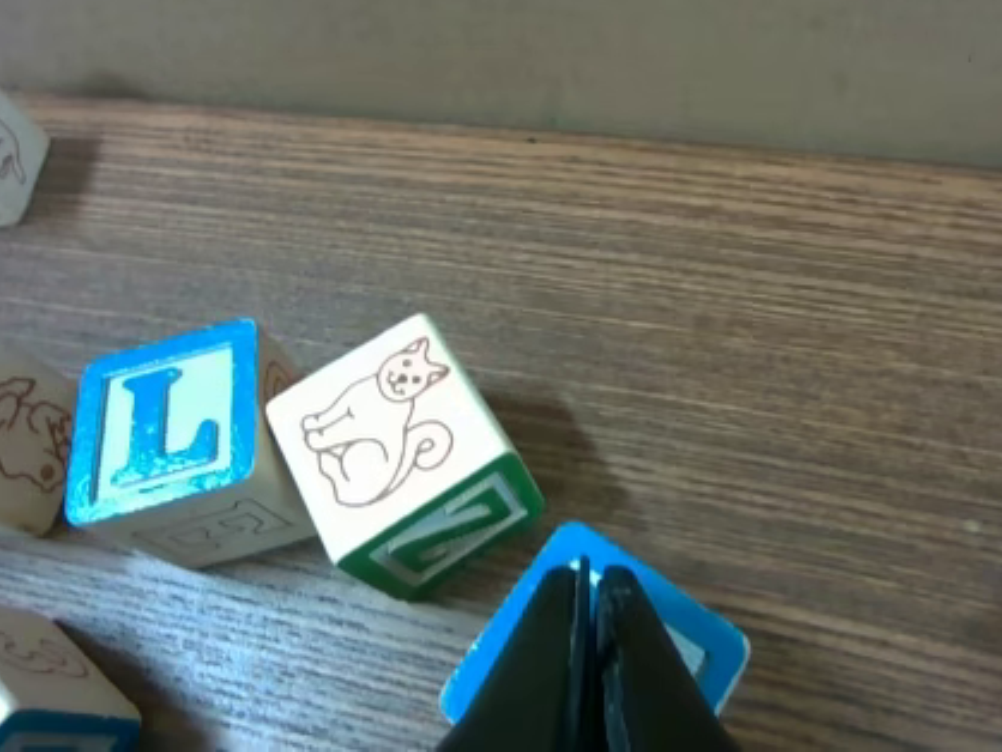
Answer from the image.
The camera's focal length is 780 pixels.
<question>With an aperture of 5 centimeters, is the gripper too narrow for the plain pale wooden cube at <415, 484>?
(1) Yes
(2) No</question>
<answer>(2) No</answer>
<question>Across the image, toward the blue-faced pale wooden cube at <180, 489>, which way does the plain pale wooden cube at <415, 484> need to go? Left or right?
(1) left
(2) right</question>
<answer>(1) left</answer>
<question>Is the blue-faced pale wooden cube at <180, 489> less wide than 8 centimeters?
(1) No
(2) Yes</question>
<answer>(2) Yes</answer>
